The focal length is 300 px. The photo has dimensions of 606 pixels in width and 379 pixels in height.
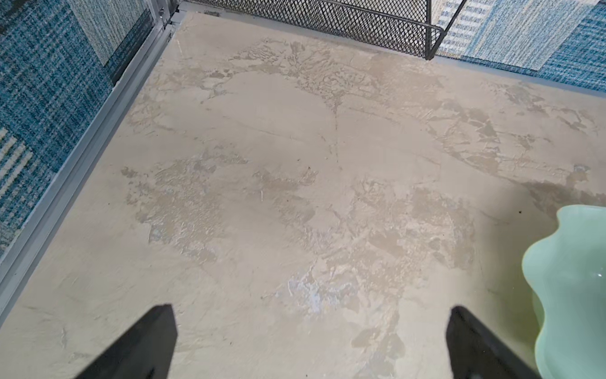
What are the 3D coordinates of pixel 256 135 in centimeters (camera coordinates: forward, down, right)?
(37.6, -6.5, -5.9)

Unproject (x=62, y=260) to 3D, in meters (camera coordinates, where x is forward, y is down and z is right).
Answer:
(0.298, 0.060, -0.224)

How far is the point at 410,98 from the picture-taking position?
1.396 feet

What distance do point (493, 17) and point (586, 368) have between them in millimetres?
421

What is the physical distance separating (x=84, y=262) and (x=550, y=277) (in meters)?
0.46

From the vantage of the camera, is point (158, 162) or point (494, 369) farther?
point (158, 162)

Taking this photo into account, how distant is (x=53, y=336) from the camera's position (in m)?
0.27

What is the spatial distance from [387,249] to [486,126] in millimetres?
238

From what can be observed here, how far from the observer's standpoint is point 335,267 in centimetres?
31.9

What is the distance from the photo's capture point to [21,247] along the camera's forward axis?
32.8cm

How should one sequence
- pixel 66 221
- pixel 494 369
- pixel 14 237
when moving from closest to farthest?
pixel 494 369 < pixel 66 221 < pixel 14 237

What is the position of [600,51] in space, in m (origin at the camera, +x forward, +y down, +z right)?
(0.446, -0.203, 0.469)

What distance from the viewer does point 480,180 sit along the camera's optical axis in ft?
1.24

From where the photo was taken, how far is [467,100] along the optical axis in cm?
43.5

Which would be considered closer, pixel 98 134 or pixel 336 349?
pixel 336 349

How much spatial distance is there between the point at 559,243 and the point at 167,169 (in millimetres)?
418

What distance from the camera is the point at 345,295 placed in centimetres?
30.9

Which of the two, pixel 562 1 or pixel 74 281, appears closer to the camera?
pixel 74 281

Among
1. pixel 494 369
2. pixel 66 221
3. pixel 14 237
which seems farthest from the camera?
pixel 14 237

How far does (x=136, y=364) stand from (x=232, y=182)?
27.2 cm

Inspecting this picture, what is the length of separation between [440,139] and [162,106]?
365 mm

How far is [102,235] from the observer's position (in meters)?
0.31

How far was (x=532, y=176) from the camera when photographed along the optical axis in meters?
0.39
